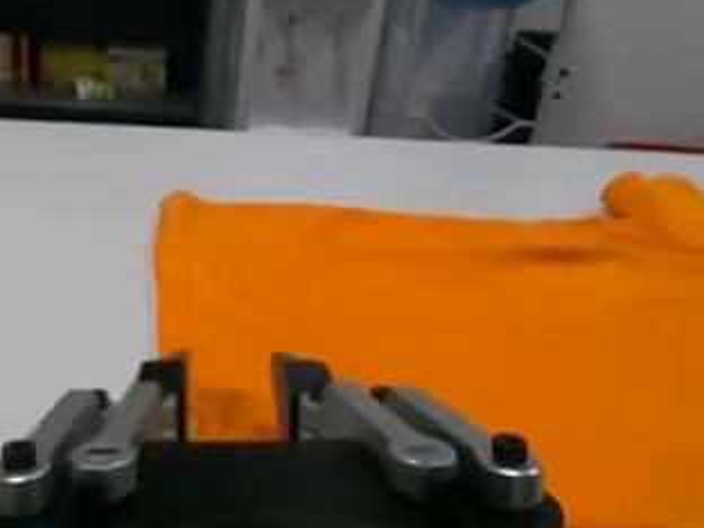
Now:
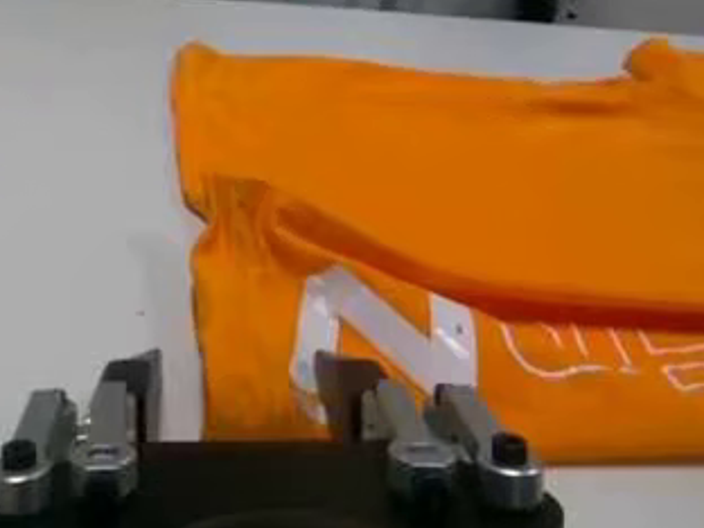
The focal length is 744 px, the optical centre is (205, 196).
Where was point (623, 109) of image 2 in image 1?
[601, 250]
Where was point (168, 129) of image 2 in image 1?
[152, 295]
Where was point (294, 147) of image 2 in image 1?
[276, 314]
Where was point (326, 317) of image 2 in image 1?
out of view
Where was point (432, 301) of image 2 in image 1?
hidden
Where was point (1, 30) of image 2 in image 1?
out of view
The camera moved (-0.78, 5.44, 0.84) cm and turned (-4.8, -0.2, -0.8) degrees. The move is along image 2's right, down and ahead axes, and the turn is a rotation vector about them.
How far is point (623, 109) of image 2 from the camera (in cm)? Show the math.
Same point in image 1: (601, 250)
Lens distortion: small
Corrected for the turn = (601, 250) rotated by (4.8, 0.2, 0.8) degrees = (603, 193)
Parallax in y = 193 - 109 = 84 px
Pixels from centre = 193 - 196 = -3 px
Depth = (focal length × move down - pixels from centre × move ahead) / parallax = (744 × 5.44 - (-3) × 0.84) / 84 = (4047.36 - (-2.52)) / 84 = 4049.88 / 84 = 48.2 cm
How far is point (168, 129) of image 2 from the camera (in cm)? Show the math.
Same point in image 1: (152, 295)
Lens distortion: small
Corrected for the turn = (152, 295) rotated by (4.8, 0.2, 0.8) degrees = (154, 231)
Parallax in y = 231 - 129 = 102 px
Pixels from centre = 231 - 196 = 35 px
Depth = (focal length × move down - pixels from centre × move ahead) / parallax = (744 × 5.44 - 35 × 0.84) / 102 = (4047.36 - 29.4) / 102 = 4017.96 / 102 = 39.4 cm
